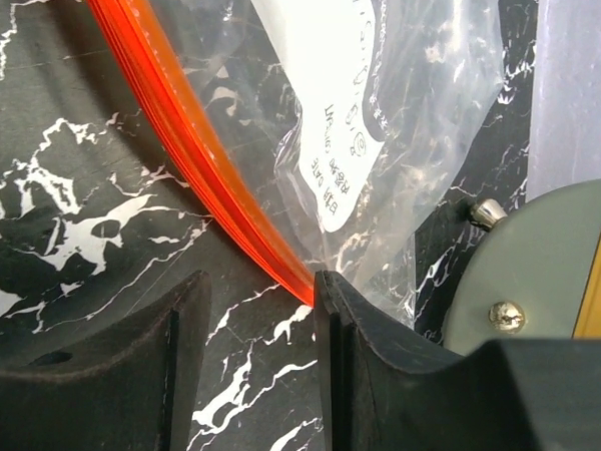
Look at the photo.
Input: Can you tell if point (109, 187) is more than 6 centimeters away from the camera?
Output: Yes.
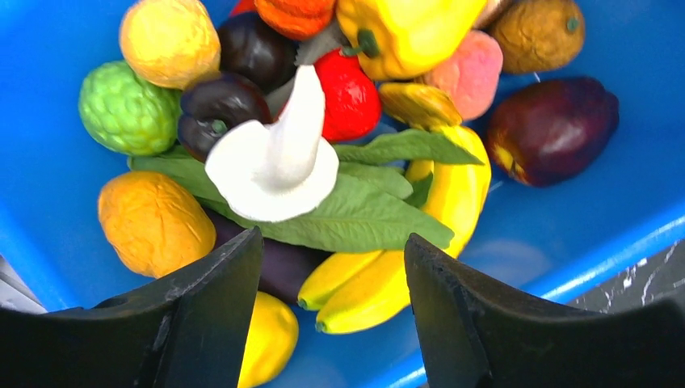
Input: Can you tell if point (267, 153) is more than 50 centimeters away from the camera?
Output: No.
